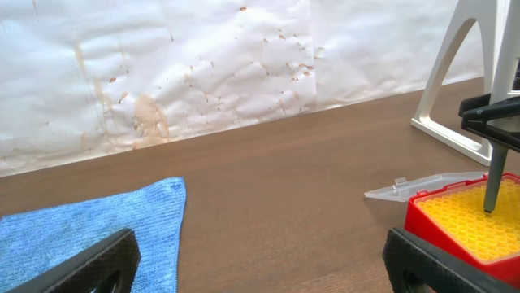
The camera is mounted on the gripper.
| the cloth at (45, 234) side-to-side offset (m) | left by 0.313 |
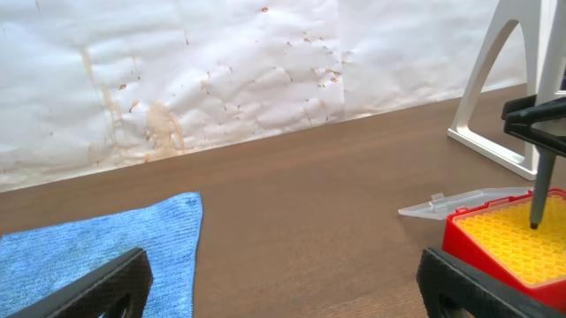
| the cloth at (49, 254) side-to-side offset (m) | left by 0.313 |
